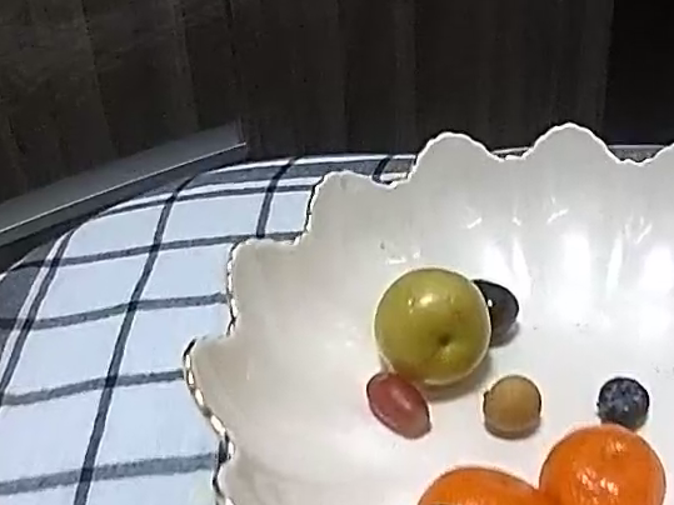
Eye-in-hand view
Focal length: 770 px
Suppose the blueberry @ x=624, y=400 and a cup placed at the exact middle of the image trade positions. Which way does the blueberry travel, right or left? Left
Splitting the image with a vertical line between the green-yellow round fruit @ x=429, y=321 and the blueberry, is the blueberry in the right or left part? Right
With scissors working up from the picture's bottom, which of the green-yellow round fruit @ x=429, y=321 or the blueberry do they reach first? The blueberry
